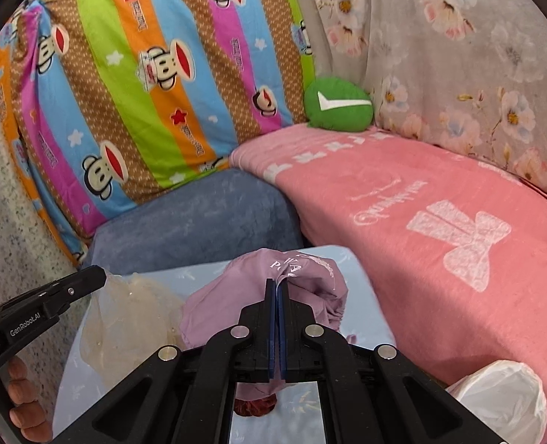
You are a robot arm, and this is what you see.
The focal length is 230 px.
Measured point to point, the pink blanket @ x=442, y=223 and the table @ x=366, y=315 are 0.27 metres apart.
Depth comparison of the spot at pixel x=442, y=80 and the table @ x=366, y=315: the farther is the spot at pixel x=442, y=80.
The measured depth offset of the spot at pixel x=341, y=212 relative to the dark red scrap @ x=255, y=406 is 0.28 metres.
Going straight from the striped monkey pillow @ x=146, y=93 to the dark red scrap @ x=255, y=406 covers 0.93 metres.
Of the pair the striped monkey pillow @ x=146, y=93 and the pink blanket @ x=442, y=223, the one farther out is the striped monkey pillow.
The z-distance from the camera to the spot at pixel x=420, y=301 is 0.34 metres.
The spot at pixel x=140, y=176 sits 0.79 metres from the camera.
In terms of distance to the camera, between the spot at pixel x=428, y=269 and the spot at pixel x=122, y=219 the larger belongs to the spot at pixel x=122, y=219.
